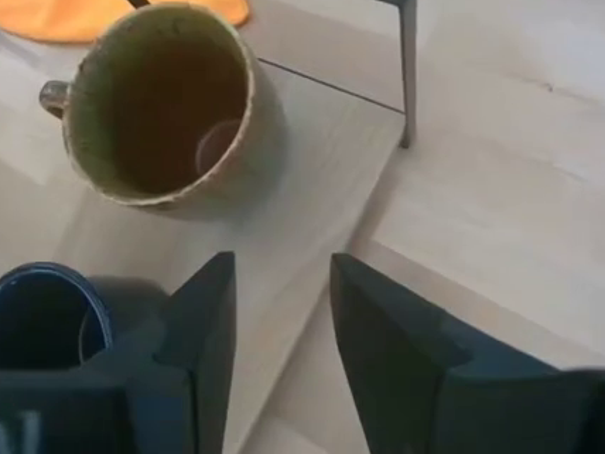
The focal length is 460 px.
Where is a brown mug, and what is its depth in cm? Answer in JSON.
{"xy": [167, 108], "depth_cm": 27.9}
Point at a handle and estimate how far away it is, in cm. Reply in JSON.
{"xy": [54, 92], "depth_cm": 25.3}
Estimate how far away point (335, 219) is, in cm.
28.8
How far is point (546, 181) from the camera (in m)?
0.291
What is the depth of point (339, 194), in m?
0.290
